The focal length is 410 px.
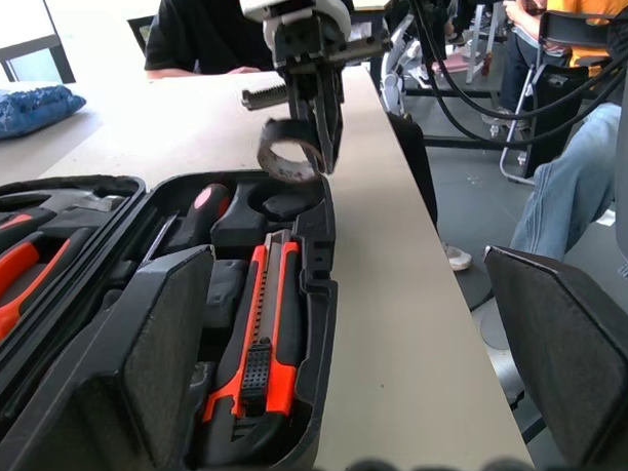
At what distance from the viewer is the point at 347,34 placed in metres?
0.27

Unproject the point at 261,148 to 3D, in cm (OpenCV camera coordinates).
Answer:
(-3.6, -6.0, 28.0)

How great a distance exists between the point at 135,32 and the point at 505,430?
1.40 m

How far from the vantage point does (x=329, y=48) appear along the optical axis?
25.5 cm

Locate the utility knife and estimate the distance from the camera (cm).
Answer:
[263, 330], 20.4 cm

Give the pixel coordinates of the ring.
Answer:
(288,155)

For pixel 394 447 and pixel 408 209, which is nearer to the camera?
pixel 394 447

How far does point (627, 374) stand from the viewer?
59 millimetres

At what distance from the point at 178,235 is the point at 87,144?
1.030 ft

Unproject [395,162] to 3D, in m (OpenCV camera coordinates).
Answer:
(0.079, -0.071, 0.393)

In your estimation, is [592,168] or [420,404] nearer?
[420,404]

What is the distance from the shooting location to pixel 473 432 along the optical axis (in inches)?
6.62

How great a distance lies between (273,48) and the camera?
26.0 cm

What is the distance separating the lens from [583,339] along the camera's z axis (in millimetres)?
66

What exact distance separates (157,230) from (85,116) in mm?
421

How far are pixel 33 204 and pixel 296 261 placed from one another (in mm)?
238

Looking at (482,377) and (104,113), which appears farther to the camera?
(104,113)

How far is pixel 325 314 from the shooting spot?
7.85 inches

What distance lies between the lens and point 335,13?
254 mm
